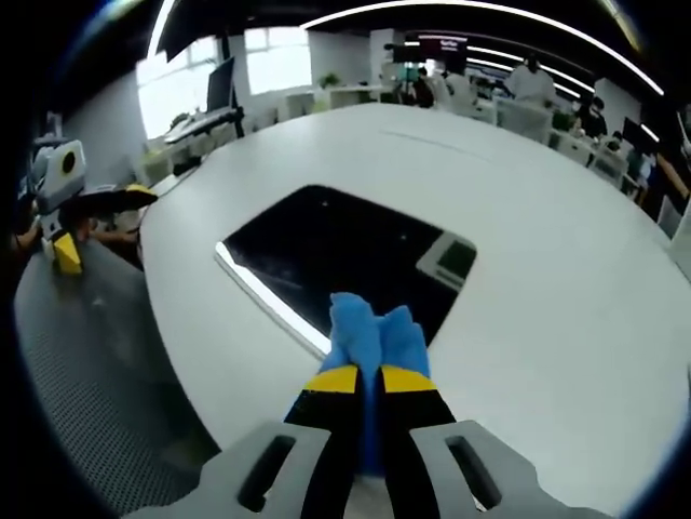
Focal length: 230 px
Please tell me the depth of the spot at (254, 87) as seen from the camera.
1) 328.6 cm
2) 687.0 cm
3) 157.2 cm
1)
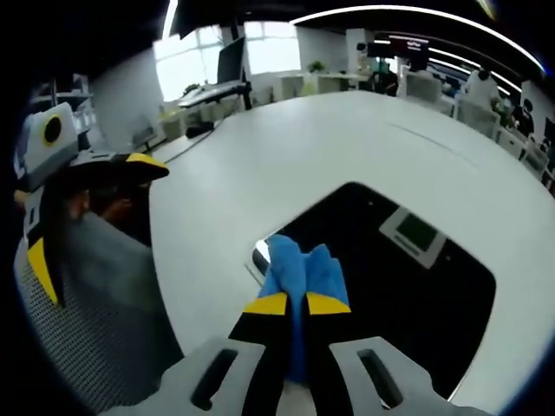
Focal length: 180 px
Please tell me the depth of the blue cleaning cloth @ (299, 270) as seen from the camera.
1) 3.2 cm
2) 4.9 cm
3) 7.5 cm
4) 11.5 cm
4)
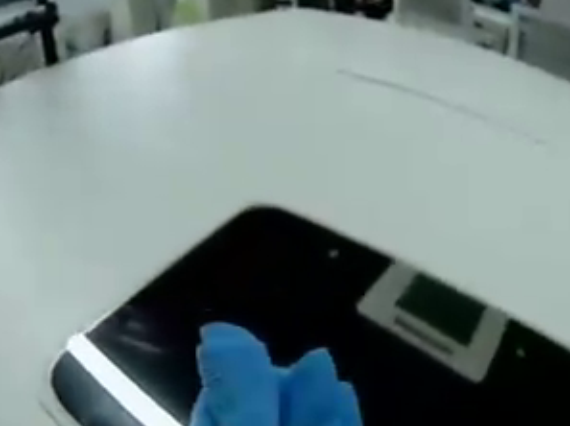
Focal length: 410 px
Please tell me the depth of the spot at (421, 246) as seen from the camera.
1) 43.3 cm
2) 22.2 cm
2)
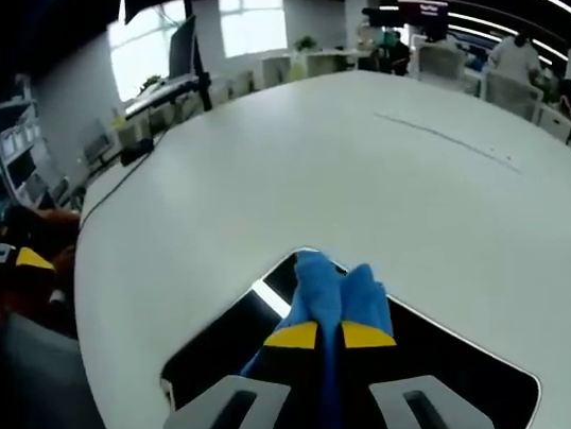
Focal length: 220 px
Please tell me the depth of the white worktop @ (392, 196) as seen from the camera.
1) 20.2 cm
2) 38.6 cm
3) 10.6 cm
1)
